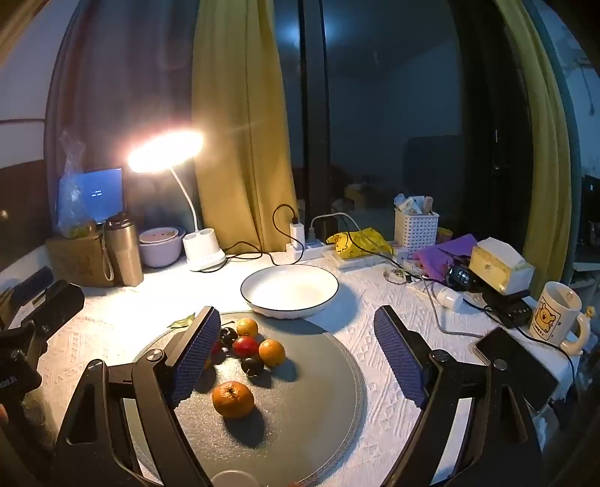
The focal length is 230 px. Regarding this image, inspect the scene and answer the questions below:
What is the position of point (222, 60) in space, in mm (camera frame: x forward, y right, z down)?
(385, -171, -425)

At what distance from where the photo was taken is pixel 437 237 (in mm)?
535

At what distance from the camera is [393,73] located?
57.0 centimetres

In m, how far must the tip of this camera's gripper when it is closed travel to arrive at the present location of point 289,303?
0.280

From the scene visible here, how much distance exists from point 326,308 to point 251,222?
1.071 ft

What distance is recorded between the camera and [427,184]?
74.7 cm

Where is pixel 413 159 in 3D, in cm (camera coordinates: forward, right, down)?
(69.9, 41.2, -30.2)

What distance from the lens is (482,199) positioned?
78.0cm

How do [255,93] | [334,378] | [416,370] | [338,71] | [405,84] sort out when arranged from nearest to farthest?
[416,370]
[334,378]
[255,93]
[338,71]
[405,84]

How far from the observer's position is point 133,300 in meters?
0.392

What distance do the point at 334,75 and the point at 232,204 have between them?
48.4cm

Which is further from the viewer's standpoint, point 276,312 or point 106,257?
point 106,257

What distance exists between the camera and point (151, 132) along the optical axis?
50.2 cm

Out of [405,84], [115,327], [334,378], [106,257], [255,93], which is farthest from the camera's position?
[405,84]

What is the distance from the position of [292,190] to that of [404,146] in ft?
1.445

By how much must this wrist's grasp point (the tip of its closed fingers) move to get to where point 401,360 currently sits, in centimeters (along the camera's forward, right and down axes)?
(-5.0, 4.2, 1.1)

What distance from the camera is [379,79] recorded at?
57.0cm

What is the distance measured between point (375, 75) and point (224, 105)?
489 millimetres

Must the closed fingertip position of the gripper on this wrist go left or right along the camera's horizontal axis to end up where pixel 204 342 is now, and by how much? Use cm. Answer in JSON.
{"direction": "left", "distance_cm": 4.2}

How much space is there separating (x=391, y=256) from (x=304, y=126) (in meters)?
0.422

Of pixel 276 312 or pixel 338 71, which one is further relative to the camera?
pixel 338 71

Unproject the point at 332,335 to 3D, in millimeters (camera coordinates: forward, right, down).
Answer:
(321, 53, 134)

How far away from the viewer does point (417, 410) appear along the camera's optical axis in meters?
0.183

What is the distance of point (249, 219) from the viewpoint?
0.602 m

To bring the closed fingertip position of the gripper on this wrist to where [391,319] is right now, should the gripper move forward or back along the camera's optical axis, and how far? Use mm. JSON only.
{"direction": "back", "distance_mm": 36}

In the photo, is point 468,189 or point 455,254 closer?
point 455,254

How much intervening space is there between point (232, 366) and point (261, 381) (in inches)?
1.88
